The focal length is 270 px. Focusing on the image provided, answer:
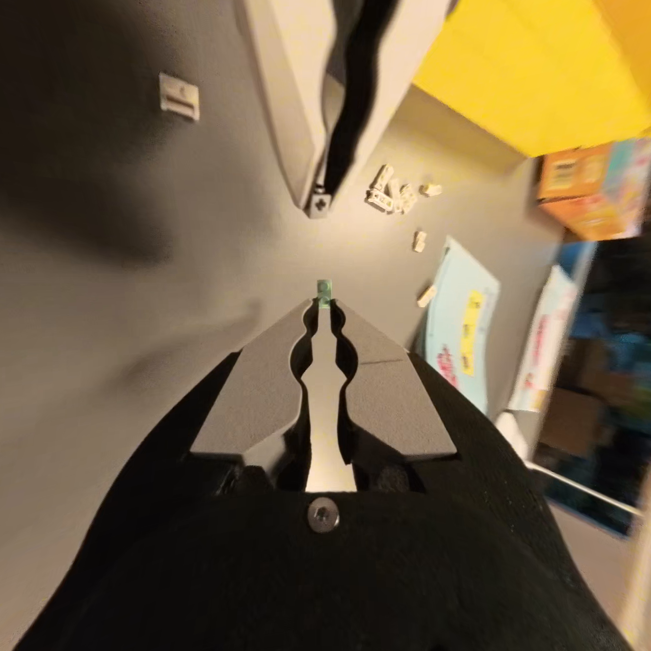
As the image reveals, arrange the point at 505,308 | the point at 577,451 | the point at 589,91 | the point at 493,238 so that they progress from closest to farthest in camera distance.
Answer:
the point at 589,91
the point at 493,238
the point at 505,308
the point at 577,451

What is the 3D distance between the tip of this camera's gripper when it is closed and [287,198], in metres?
0.071

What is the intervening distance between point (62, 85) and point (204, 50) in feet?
0.214

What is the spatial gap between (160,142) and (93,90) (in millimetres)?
27

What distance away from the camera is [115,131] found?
12.0 centimetres

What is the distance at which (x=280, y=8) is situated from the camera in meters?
0.064

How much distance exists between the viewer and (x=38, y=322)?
0.375 ft

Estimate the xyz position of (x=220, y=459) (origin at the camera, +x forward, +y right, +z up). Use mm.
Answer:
(64, -25, -31)

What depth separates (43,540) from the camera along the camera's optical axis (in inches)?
4.88

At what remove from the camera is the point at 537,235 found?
386 mm

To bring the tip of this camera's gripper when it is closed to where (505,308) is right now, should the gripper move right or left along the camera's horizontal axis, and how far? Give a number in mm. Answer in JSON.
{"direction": "right", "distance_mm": 241}

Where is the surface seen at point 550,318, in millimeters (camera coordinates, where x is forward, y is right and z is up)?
(452, 372, 12)

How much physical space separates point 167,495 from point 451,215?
0.297 meters

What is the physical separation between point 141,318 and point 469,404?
0.146 meters

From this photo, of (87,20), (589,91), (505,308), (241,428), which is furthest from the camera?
(505,308)

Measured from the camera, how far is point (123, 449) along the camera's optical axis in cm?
13.8

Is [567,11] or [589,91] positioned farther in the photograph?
[589,91]

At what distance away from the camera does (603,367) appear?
2.302 m

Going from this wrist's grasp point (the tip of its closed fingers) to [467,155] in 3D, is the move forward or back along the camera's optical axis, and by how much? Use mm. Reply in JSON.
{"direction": "forward", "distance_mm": 113}

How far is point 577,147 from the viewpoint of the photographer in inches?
11.76

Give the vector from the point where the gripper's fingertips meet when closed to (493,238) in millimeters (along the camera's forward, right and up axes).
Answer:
(164, 196, 88)

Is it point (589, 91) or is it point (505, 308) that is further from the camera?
point (505, 308)

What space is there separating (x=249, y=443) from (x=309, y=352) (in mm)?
46

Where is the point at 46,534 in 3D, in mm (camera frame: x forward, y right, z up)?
(124, -127, -95)

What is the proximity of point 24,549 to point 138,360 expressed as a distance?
92mm

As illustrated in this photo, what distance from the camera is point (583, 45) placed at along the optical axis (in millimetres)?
163
